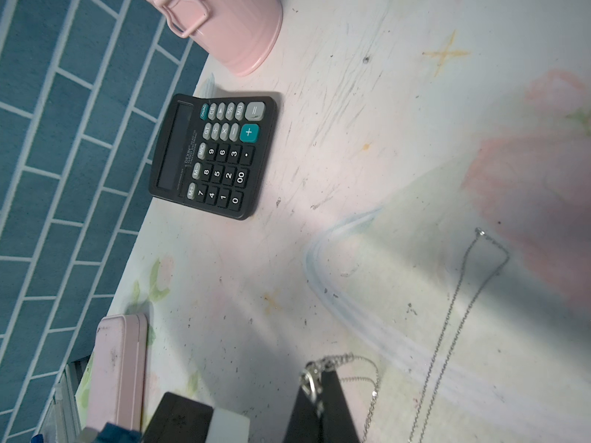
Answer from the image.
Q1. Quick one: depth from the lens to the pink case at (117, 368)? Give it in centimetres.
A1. 30.7 centimetres

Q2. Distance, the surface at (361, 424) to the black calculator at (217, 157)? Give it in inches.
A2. 10.0 inches

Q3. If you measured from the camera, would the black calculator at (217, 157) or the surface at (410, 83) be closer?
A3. The surface at (410, 83)

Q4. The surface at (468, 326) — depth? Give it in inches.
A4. 5.1 inches

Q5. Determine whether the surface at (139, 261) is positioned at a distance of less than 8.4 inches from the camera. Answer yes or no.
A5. No

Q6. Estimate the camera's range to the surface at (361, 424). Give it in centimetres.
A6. 15.5 centimetres

